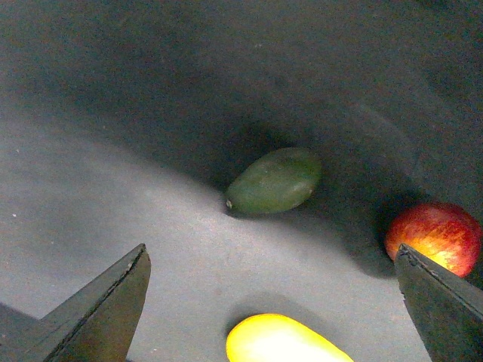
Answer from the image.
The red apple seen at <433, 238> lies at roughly 26.5 cm from the camera.
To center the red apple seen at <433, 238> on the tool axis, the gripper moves 16.2 cm to the right and 10.5 cm down.
